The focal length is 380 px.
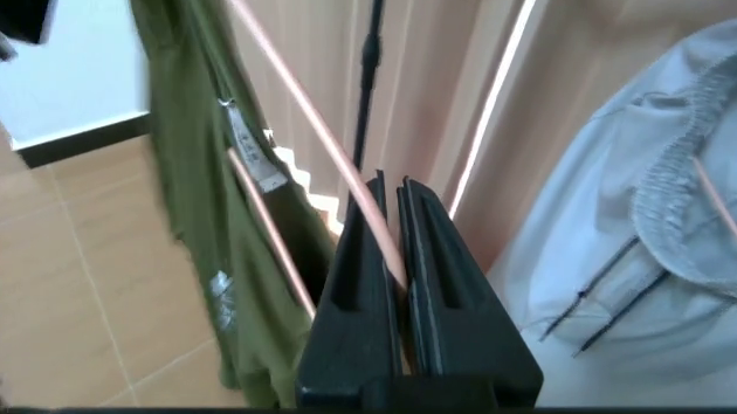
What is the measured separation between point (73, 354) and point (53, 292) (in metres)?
0.26

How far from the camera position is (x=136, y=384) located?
1.03 meters

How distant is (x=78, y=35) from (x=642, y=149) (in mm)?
1849

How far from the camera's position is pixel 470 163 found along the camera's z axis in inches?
31.29

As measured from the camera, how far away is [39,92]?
148.4 centimetres

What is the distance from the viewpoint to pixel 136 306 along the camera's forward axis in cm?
118.1

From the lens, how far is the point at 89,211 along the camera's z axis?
1.43m

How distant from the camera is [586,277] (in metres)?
0.48

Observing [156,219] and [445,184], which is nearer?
[445,184]

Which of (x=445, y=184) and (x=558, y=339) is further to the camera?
(x=445, y=184)

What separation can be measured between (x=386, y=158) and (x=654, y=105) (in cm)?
64.0

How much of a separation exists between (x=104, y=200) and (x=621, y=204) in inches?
65.80

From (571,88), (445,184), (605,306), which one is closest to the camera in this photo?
(605,306)

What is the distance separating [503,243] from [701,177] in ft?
1.79

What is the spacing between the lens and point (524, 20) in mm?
583

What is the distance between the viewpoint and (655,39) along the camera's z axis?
493 millimetres

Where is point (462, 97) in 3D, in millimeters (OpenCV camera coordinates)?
(186, -216, 758)

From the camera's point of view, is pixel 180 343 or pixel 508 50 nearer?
pixel 508 50

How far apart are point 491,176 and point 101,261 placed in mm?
1292

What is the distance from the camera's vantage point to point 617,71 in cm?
55.0

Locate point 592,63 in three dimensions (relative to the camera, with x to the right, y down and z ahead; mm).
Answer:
(336, -215, 573)

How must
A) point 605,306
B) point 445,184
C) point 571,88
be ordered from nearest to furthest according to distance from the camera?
point 605,306 → point 571,88 → point 445,184

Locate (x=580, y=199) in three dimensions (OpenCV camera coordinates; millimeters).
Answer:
(303, -10, 546)
